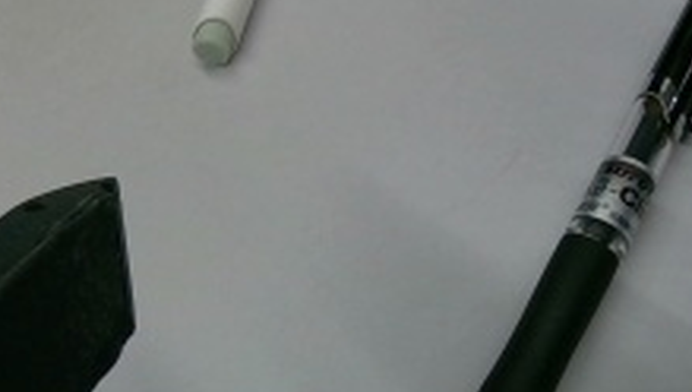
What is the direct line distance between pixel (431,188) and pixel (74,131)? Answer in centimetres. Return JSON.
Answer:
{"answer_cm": 10.3}
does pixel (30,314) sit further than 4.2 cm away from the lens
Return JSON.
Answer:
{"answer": true}
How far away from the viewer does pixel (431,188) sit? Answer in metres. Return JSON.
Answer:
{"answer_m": 0.152}
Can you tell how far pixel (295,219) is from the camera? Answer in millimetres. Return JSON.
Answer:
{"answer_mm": 158}
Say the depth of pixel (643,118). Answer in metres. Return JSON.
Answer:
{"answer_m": 0.140}
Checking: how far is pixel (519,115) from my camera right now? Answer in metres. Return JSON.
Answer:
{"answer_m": 0.156}
